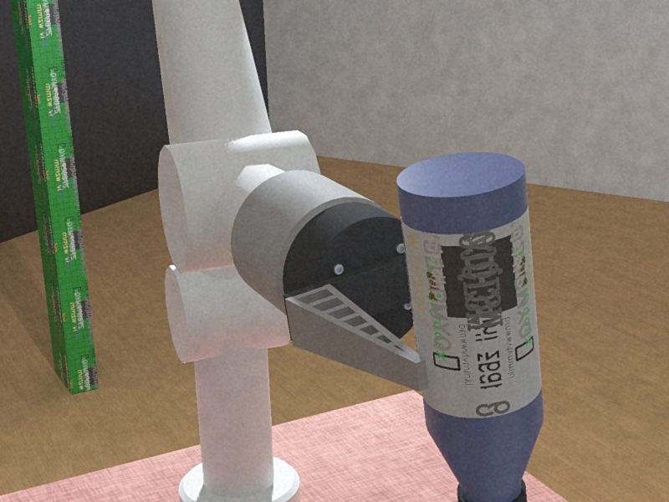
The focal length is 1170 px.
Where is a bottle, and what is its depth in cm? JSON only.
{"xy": [475, 316], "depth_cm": 45.0}
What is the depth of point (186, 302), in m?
0.864
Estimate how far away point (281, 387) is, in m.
2.786
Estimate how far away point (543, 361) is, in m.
2.877
